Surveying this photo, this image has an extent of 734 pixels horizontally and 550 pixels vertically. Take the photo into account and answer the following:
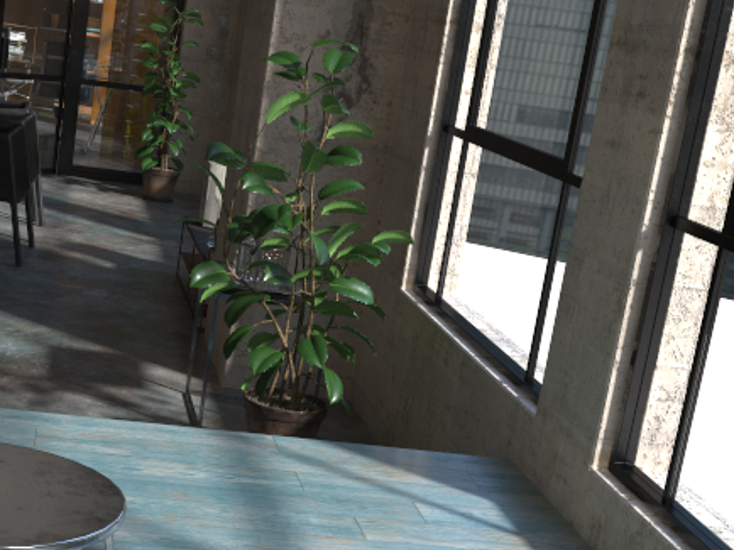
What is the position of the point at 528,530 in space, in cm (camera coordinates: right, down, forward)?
(40, 64, 378)

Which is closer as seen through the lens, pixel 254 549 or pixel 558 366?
pixel 254 549

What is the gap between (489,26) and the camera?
216 inches

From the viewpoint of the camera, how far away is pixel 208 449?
402 centimetres

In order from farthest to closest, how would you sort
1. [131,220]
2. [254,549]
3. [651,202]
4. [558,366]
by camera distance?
[131,220], [558,366], [651,202], [254,549]

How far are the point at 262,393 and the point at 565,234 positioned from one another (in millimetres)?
1351

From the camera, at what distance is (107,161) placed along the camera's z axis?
41.8ft

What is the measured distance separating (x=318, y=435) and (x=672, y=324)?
2577 mm

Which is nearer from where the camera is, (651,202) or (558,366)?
(651,202)

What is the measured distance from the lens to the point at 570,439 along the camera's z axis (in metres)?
3.96

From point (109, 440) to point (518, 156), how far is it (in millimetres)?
1723

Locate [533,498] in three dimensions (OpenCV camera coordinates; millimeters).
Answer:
(447, 602, 4060)

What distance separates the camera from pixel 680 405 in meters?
3.52

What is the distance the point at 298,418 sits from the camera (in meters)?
5.32

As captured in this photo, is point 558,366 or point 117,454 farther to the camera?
point 558,366

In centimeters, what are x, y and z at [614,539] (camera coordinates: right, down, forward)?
(59, 63, 360)

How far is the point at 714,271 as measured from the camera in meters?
3.43

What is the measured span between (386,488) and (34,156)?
20.4 feet

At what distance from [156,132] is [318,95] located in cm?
560

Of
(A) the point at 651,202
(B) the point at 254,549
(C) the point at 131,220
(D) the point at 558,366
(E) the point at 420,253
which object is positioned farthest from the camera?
(C) the point at 131,220

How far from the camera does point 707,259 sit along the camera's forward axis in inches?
138

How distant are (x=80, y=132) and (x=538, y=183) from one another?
27.9 ft

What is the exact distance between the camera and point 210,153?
4931 millimetres
